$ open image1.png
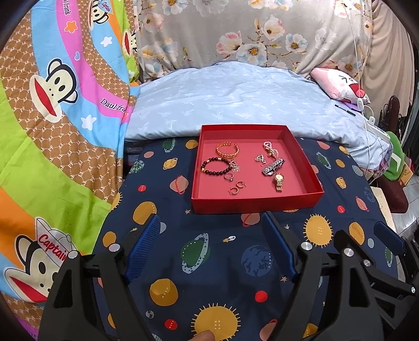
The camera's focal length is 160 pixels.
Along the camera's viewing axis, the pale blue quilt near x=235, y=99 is 57.3 centimetres out.
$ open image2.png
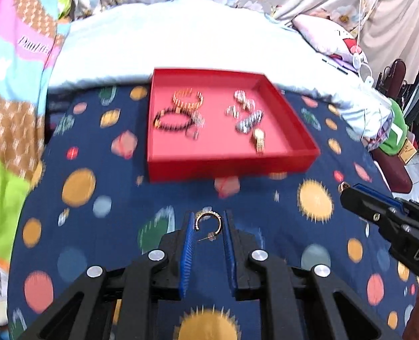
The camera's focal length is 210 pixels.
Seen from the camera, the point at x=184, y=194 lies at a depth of 25.5 centimetres.
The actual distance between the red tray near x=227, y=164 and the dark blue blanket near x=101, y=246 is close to 18.0 centimetres.
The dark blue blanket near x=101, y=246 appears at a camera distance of 19.6 centimetres.
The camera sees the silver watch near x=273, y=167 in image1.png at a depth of 34.2 centimetres.
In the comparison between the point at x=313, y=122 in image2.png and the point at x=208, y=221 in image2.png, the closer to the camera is the point at x=208, y=221 in image2.png.
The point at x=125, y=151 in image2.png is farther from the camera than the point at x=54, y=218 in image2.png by 8.2 centimetres.
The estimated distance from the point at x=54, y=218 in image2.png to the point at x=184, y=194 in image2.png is 17.6 centimetres.
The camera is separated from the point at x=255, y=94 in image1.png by 62.7 centimetres.
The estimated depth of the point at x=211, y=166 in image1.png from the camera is 37.5 centimetres.
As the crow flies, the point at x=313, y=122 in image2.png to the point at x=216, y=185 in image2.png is 29.3 centimetres.
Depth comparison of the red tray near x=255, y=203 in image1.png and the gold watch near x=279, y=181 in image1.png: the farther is the gold watch.
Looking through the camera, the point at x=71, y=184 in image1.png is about 28.0 centimetres away.
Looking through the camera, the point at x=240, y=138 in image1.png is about 44.2 centimetres away.
